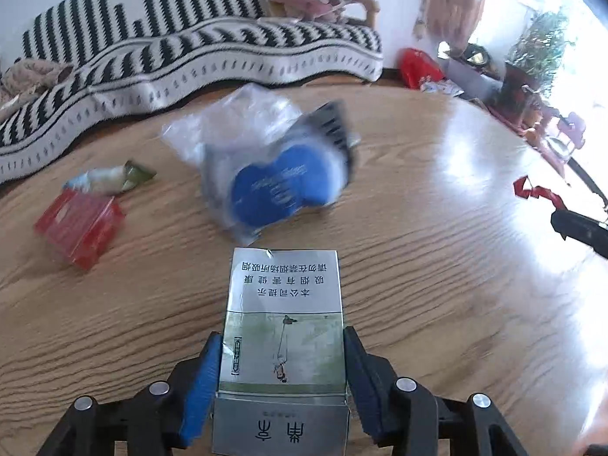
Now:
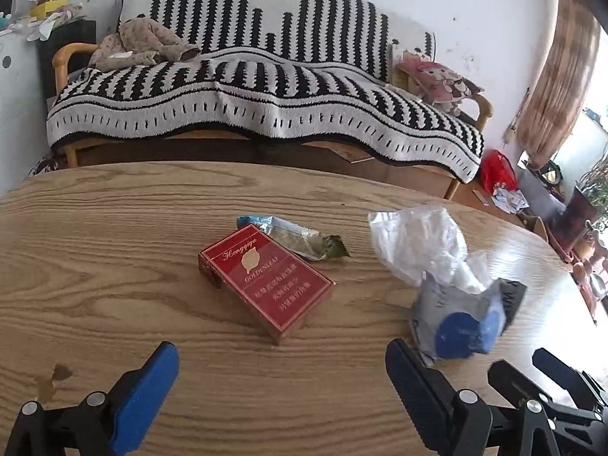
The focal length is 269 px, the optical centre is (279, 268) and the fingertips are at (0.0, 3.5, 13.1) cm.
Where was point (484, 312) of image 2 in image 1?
[278, 153]
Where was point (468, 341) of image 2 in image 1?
[269, 195]
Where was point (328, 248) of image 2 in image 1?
[127, 175]
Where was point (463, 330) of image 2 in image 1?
[255, 184]
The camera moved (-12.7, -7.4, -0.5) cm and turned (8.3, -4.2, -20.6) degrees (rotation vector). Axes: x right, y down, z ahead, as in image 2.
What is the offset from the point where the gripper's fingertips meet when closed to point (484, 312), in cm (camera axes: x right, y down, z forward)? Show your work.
In image 1: (278, 153)
Lens distortion: too large to triangulate
Depth ~ 16.0 cm
Right of the camera ~ 15.7 cm
Down from the camera ~ 3.4 cm
Offset = (right, down, depth) - fingertips = (15.7, 3.4, 16.0) - (0.0, 3.5, 13.1) = (15.7, -0.1, 2.9) cm
If I closed now, would that point be between the fingertips? no
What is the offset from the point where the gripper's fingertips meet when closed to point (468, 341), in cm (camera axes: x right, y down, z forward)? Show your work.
In image 1: (269, 195)
Lens distortion: too large to triangulate
Depth ~ 16.3 cm
Right of the camera ~ 14.4 cm
Down from the camera ~ 5.6 cm
Offset = (right, down, depth) - fingertips = (14.4, 5.6, 16.3) - (0.0, 3.5, 13.1) = (14.4, 2.1, 3.2) cm
If I closed now, would that point be between the fingertips? no
